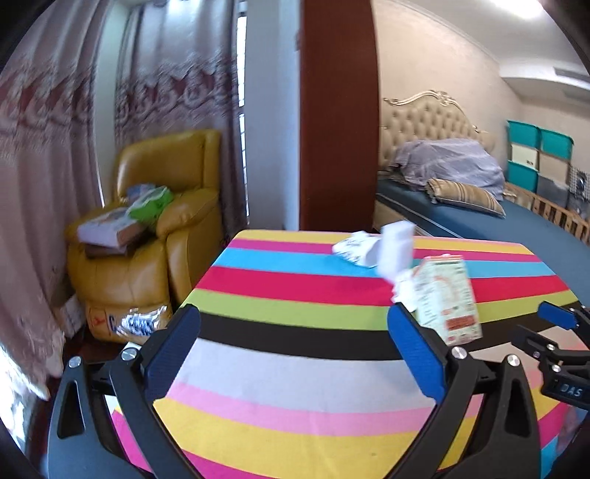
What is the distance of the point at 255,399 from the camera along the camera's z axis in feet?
0.54

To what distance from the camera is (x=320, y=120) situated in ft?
2.03

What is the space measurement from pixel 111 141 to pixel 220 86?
950mm

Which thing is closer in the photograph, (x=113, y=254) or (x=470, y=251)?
(x=470, y=251)

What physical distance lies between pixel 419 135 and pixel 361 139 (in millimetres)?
1546

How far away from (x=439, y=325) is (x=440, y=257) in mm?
74

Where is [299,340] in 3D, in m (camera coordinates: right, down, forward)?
(0.005, 0.107, 0.231)

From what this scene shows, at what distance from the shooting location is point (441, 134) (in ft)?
5.63

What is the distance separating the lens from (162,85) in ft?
4.03

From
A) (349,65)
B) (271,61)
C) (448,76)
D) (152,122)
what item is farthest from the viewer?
(448,76)

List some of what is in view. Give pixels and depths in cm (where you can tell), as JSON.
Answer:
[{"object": "yellow armchair", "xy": [155, 235]}, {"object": "striped table", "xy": [280, 368], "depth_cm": 19.9}, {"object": "brown panel", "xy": [337, 110], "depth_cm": 61.2}, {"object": "white box", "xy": [396, 252], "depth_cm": 29.7}, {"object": "bed", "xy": [497, 220]}]

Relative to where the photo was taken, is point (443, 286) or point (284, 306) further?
point (284, 306)

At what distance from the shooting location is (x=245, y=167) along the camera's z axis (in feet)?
4.61

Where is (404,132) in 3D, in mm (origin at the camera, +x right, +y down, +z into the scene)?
(974, -977, 1679)

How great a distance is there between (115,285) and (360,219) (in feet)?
3.46

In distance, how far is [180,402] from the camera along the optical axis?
0.15 metres

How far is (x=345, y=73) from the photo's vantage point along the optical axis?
560 mm

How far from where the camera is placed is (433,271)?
204mm
